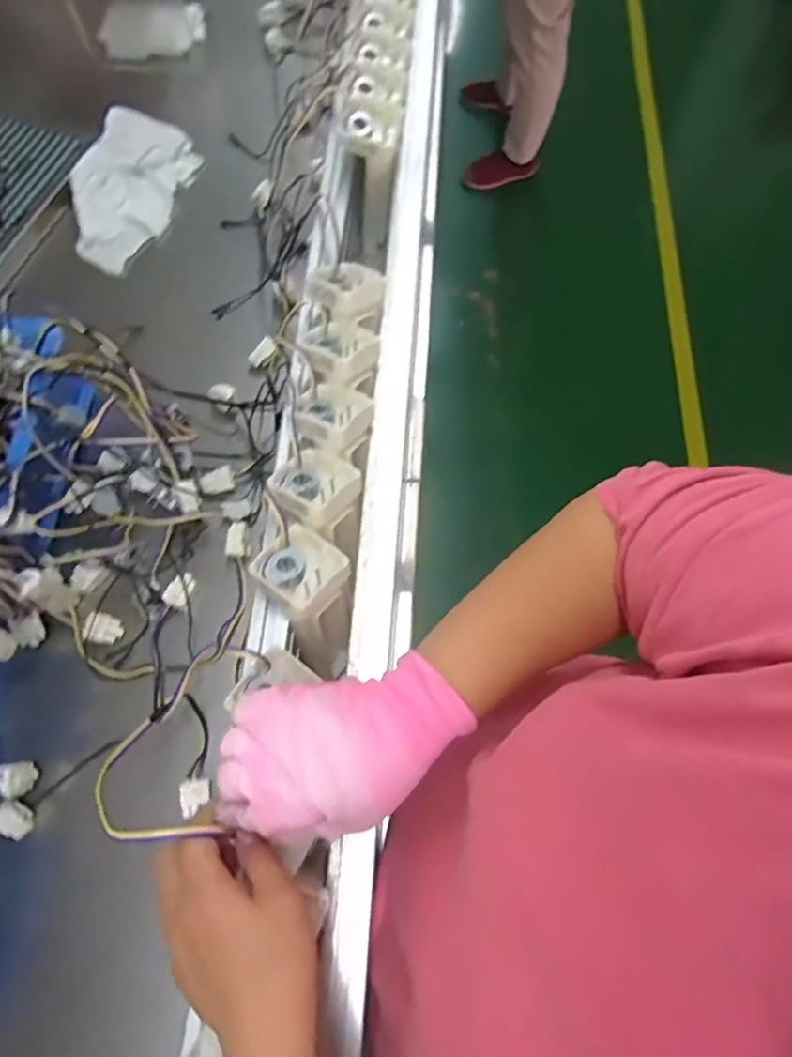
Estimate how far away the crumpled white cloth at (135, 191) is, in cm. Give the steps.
Endpoints: (165, 122), (84, 260)
Physical span ≈ 20.1 cm
Apparent span = √((165 − 84)² + (260 − 122)²) = 160 px
Focal length ≈ 590 px
Distance = focal length × physical span ÷ apparent span = 590 × 20.1 ÷ 160 = 74.1 cm
